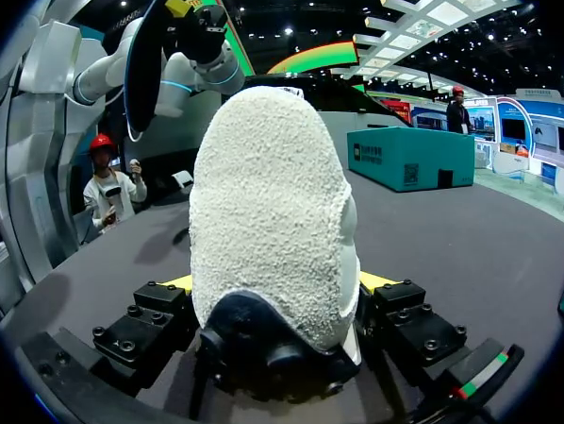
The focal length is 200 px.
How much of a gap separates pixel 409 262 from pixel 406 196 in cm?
23.8

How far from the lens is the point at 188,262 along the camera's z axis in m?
0.20

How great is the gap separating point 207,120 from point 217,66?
2.34 m

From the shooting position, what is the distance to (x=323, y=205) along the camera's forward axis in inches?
2.50

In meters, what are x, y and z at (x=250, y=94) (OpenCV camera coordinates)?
(-0.012, -0.044, 0.066)

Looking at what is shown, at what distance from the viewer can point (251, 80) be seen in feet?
7.11

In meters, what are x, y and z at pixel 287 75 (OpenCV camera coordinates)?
(0.077, -1.760, 2.150)

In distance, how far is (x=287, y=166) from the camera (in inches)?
2.54

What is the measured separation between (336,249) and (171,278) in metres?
0.18

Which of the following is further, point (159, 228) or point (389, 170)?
point (389, 170)

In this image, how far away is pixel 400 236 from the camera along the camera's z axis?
0.21m

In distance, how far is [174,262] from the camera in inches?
7.90

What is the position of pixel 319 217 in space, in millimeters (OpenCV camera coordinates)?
(12, 2, 63)

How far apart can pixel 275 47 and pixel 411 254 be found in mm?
6899

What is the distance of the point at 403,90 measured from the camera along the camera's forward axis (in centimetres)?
519.4

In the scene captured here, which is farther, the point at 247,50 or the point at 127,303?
the point at 247,50

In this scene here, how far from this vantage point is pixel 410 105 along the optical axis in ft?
16.66

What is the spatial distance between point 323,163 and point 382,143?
445mm

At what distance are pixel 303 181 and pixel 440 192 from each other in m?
0.46

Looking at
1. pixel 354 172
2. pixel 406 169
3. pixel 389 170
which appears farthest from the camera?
pixel 354 172

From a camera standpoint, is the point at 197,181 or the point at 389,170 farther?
the point at 389,170

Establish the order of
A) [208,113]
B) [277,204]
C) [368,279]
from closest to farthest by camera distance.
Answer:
[277,204] → [368,279] → [208,113]

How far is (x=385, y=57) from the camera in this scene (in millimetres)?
4692
